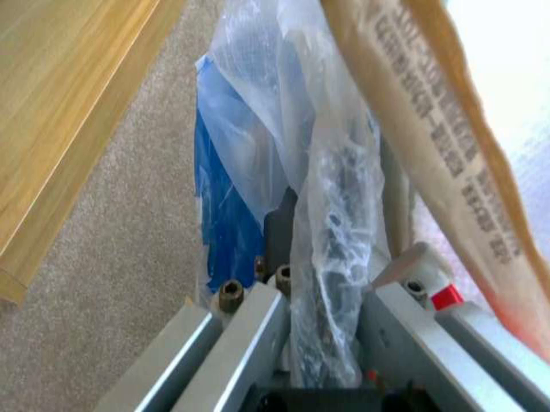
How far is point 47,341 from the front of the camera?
0.351 m

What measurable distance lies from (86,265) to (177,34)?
36.9 cm

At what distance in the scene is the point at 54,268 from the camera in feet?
1.240

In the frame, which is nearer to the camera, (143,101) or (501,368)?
(501,368)

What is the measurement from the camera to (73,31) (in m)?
0.456

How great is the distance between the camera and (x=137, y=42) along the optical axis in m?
0.496

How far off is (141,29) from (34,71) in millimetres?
176

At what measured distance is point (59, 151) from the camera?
379mm

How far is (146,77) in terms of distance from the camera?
1.670 feet

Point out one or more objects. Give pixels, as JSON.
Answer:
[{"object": "bin", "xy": [220, 217]}, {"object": "crinkled liner", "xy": [330, 189]}]

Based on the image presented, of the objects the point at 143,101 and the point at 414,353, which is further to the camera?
the point at 143,101

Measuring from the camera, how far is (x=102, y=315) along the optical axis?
382 mm

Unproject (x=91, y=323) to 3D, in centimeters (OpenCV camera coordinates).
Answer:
(-24.7, 11.8, 37.5)

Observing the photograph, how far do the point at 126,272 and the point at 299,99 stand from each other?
37.5cm

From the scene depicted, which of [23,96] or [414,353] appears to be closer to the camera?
[414,353]

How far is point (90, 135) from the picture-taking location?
41.3cm

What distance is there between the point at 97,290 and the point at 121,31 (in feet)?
1.113

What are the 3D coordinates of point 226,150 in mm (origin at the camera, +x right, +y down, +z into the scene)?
(-30, -27, 175)
